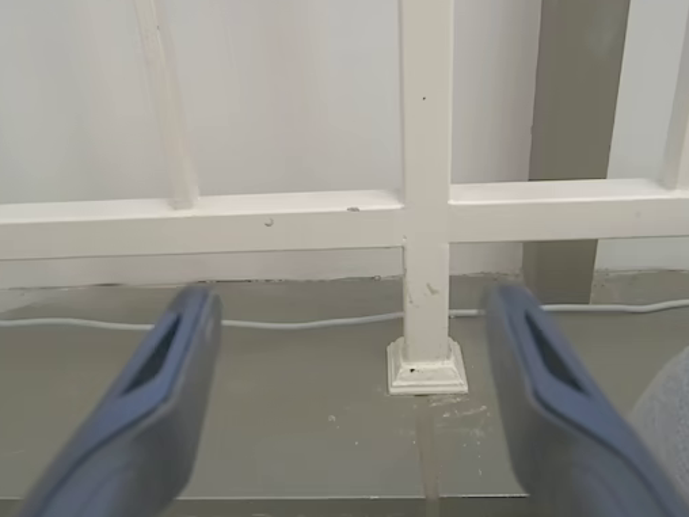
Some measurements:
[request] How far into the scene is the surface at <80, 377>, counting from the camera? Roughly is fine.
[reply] 26in
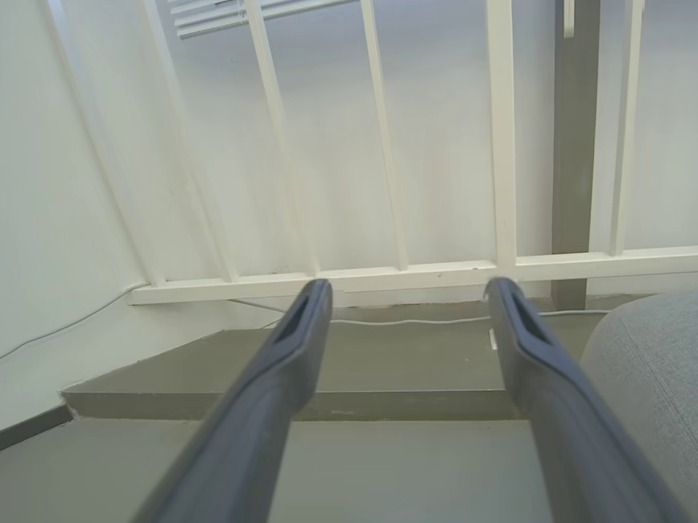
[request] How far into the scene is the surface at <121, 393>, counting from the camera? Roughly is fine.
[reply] 36in
